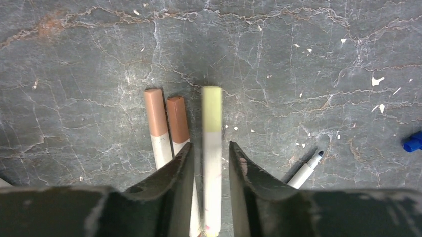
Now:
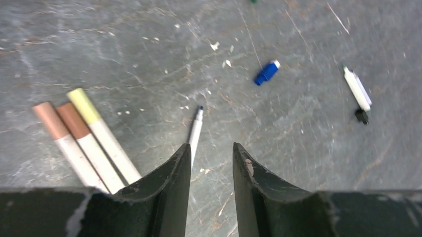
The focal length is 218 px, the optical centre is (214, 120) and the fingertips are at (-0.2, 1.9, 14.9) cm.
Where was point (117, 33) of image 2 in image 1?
[266, 28]
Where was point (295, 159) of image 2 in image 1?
out of view
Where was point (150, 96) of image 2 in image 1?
[269, 119]
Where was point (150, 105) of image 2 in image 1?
[264, 129]
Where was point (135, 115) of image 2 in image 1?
[242, 134]
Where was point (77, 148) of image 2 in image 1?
[169, 151]
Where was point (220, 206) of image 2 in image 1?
out of view
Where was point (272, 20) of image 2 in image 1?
out of view
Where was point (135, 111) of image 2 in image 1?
[244, 129]
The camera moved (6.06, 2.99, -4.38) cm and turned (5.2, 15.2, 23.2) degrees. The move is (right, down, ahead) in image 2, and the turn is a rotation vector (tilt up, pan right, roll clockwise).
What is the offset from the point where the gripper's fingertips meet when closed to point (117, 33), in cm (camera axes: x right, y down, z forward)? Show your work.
Match in image 1: (266, 28)
Lens distortion: small
With the camera's turn undone = (266, 28) rotated by (-5.2, -15.2, -23.2) degrees = (173, 50)
Parallax in x = 173 - 117 = 56 px
Pixels from centre = 173 - 214 = -41 px
Depth = (focal length * move right - pixels from centre * move ahead) / parallax = (218 * 6.06 - (-41) * (-4.38)) / 56 = (1321.08 - 179.58) / 56 = 1141.5 / 56 = 20.4 cm
Right of the camera = (x - centre x) * depth / focal length = (117 - 214) * 20.4 / 218 = -9.1 cm
Down from the camera = (y - centre y) * depth / focal length = (33 - 120) * 20.4 / 218 = -8.1 cm
From the fingertips = (right, down, depth) - fingertips = (-9.1, -8.1, 20.4) - (-0.2, 1.9, 14.9) = (-8.9, -10.0, 5.5) cm
Between the fingers? no
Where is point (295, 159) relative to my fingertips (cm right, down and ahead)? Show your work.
Match in image 1: out of view, so can't triangulate
Depth ~ 32.4 cm
Right of the camera = (x - centre x) * depth / focal length = (295 - 214) * 32.4 / 218 = 12.0 cm
Down from the camera = (y - centre y) * depth / focal length = (159 - 120) * 32.4 / 218 = 5.8 cm
From the fingertips = (right, down, depth) - fingertips = (12.0, 5.8, 32.4) - (-0.2, 1.9, 14.9) = (12.2, 3.9, 17.5) cm
Between the fingers? no
